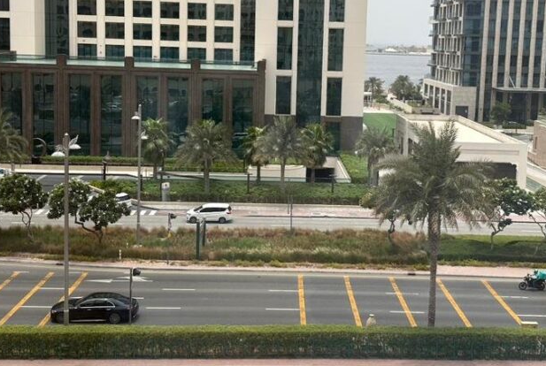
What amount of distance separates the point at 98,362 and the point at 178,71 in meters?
47.3

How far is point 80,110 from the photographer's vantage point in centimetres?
7060

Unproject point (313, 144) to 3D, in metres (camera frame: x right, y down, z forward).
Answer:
(3.32, -3.15, 57.59)

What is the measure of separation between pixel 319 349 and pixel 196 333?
4468mm

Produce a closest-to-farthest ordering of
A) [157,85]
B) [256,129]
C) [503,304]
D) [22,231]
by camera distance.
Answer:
[503,304] < [22,231] < [256,129] < [157,85]

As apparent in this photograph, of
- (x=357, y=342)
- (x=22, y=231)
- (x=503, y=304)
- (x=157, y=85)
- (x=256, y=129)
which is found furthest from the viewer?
(x=157, y=85)

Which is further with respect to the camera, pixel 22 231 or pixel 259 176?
pixel 259 176

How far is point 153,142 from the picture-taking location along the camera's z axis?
57965mm

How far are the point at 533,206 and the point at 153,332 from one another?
85.9 feet

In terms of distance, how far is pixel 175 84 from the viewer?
69.9 meters

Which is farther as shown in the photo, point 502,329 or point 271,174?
point 271,174

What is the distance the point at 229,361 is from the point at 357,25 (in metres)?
54.3

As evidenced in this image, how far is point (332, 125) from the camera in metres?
76.2

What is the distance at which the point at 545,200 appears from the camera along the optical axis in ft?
139

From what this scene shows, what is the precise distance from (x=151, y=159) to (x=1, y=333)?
116 feet

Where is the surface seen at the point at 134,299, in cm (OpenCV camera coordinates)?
(-621, 520, 3282)

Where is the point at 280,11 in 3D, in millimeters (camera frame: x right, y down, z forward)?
(744, -18172, 73743)

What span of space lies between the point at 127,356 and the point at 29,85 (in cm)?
5038

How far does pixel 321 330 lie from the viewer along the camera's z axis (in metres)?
26.3

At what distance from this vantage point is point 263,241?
144 feet

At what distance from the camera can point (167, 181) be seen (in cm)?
6055

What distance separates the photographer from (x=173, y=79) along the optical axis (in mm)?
69743

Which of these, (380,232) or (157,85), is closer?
(380,232)
